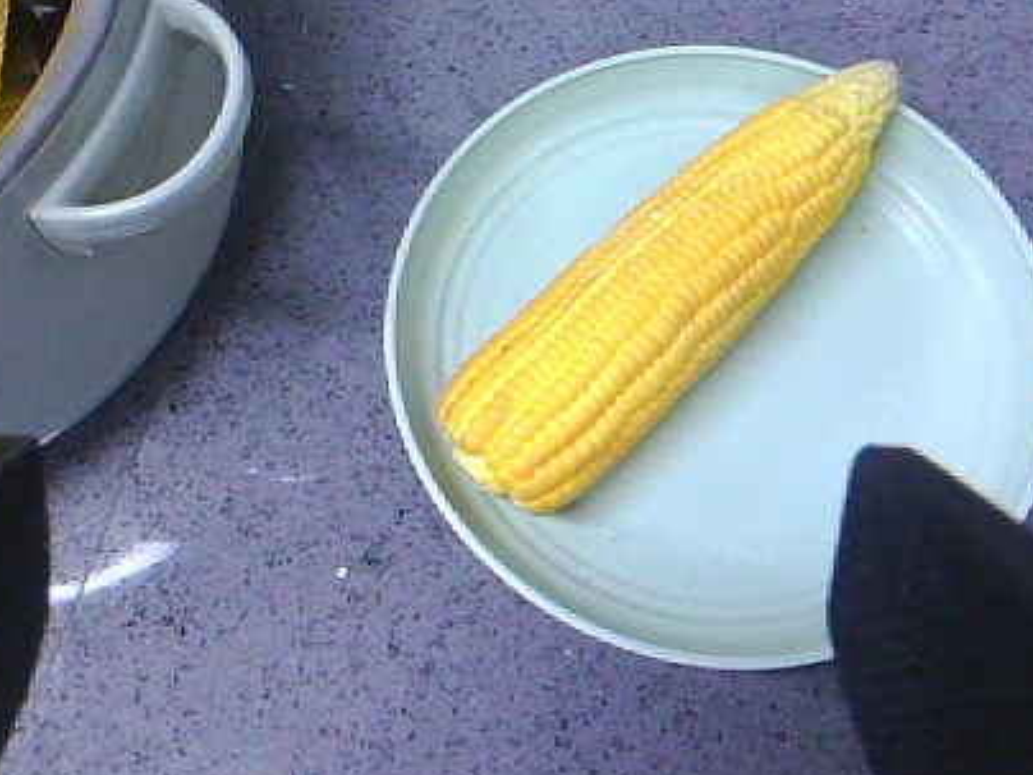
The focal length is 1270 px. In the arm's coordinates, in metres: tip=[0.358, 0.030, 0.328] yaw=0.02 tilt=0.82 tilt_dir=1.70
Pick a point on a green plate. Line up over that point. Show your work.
Green plate: at (916, 333)
Where the gripper would land: (538, 734)
Error right in the image ≈ 0.118 m
Error up in the image ≈ 0.113 m
Image right, in the arm's axes = (cos(yaw), sin(yaw)) = (cos(0.02), sin(0.02)) = (1.000, 0.020)
Image up, in the arm's axes = (-sin(yaw), cos(yaw)) = (-0.020, 1.000)
Move = error right · image right + error up · image up = 0.118 · (1.000, 0.020) + 0.113 · (-0.020, 1.000) = (0.116, 0.115) m
Target = tip + move = (0.358, 0.030) + (0.116, 0.115) = (0.474, 0.145) m
Length of the move = √(0.116² + 0.115²) = 0.163 m
Lined up to begin with (within 0.02 m)? 0.163 ≥ 0.02, so no
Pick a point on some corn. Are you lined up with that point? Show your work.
Corn: at (581, 374)
Where the gripper would land: (538, 734)
Error right in the image ≈ 0.016 m
Error up in the image ≈ 0.089 m
Image right, in the arm's axes = (cos(yaw), sin(yaw)) = (cos(0.02), sin(0.02)) = (1.000, 0.020)
Image up, in the arm's axes = (-sin(yaw), cos(yaw)) = (-0.020, 1.000)
Move = error right · image right + error up · image up = 0.016 · (1.000, 0.020) + 0.089 · (-0.020, 1.000) = (0.014, 0.089) m
Target = tip + move = (0.358, 0.030) + (0.014, 0.089) = (0.372, 0.119) m
Length of the move = √(0.014² + 0.089²) = 0.090 m
Lined up (within 0.02 m)? 0.090 ≥ 0.02, so no
